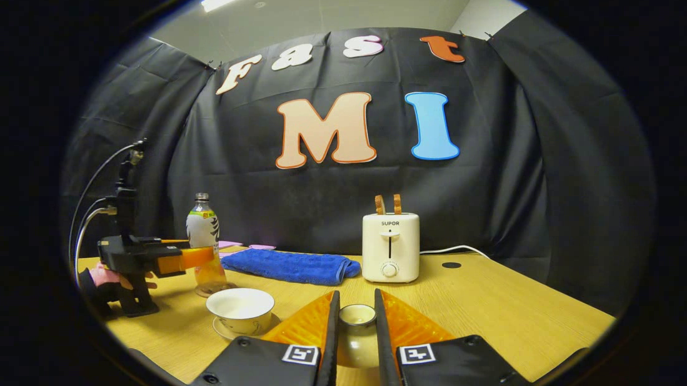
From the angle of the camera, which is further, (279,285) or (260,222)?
(260,222)

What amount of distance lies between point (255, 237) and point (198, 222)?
23.81 inches

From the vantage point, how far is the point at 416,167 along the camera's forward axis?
683 millimetres

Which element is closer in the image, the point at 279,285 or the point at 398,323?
the point at 398,323

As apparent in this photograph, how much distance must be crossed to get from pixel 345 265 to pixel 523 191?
0.686 metres

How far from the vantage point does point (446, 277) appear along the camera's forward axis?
0.403 meters

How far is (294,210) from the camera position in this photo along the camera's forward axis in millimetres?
796

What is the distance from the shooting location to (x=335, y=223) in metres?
0.756

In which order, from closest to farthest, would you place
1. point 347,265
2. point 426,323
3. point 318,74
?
point 426,323, point 347,265, point 318,74

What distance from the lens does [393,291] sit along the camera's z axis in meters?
0.365

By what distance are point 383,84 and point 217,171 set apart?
3.054 feet

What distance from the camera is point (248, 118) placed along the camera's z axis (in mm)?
874

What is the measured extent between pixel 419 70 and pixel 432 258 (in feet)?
2.845

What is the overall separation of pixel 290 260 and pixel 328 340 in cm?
47.1

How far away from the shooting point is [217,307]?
176 millimetres

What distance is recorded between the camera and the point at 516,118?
519 millimetres

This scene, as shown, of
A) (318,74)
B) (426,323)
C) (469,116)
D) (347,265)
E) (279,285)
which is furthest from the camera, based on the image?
(318,74)

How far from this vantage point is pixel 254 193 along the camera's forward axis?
84.7cm

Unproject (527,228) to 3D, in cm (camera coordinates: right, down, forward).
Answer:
(67.6, 13.7, 49.3)

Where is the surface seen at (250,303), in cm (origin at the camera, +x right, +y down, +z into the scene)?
(-13.2, 16.6, 21.3)

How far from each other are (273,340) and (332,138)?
759 millimetres

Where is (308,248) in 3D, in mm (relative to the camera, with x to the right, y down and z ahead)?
(-148, 259, 786)
